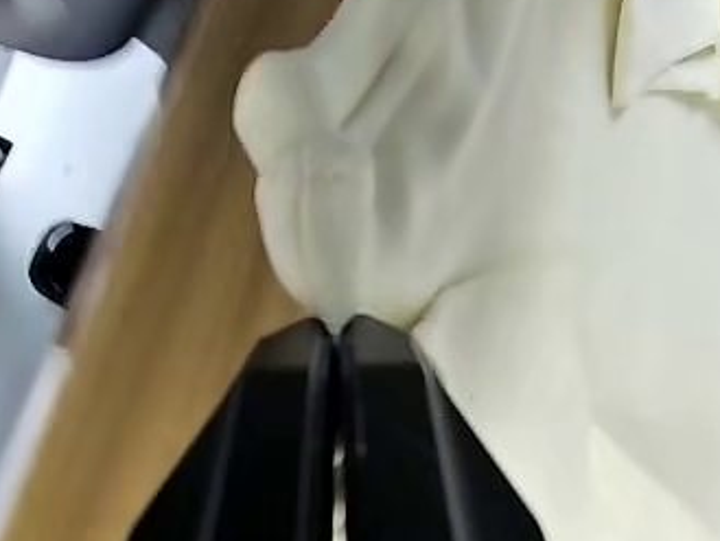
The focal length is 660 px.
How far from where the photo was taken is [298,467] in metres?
0.066

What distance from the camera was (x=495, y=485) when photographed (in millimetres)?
67

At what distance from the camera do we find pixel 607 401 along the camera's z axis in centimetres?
24.3

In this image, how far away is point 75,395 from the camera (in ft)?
0.427

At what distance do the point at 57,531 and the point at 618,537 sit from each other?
0.591ft

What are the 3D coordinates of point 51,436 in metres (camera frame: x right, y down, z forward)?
(-0.062, 0.034, 0.127)

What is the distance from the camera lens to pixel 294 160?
0.117 meters

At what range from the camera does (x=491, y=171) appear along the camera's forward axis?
0.197 metres

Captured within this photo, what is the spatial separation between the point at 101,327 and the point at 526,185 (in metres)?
0.143

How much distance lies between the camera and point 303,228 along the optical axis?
0.376ft

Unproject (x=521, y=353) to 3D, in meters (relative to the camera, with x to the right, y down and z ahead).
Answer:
(0.049, 0.026, 0.212)

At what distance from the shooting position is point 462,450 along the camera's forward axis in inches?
2.70

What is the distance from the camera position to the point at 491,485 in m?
0.067

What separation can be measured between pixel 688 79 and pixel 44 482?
26.9 centimetres

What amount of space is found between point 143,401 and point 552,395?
135mm

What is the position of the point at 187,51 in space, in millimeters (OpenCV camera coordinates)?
(-39, -49, 146)
